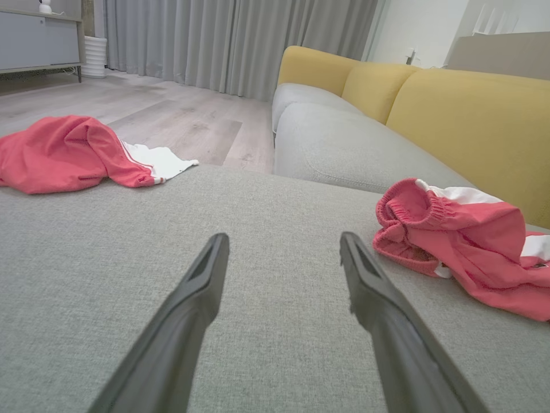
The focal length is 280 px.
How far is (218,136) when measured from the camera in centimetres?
192.3

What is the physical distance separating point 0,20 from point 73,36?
73.7 centimetres

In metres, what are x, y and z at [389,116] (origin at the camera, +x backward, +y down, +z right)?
(-1.637, -0.527, 0.674)

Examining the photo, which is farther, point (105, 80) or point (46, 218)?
point (105, 80)

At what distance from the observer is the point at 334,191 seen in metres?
0.467

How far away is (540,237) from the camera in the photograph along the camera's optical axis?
1.014 ft

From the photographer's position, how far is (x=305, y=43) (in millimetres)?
3430

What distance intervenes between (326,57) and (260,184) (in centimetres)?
270.2

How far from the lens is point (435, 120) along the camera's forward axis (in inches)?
46.13

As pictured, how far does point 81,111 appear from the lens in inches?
71.46

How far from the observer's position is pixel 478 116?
92.3cm

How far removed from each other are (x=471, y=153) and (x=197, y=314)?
1104 millimetres

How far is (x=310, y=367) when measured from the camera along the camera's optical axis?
18.4 cm

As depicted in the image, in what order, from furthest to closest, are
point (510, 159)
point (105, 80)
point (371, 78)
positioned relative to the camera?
1. point (105, 80)
2. point (371, 78)
3. point (510, 159)

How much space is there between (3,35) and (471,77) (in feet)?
8.352

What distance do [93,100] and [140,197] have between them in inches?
89.24

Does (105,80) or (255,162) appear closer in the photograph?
(255,162)

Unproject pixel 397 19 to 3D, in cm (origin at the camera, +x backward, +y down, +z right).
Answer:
(-254.5, -171.6, 112.4)

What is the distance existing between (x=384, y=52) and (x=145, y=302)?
3.185 meters

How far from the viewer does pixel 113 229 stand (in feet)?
0.873

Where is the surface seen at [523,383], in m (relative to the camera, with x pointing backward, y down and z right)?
(-0.199, 0.140, 0.197)

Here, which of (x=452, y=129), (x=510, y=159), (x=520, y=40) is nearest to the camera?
(x=510, y=159)
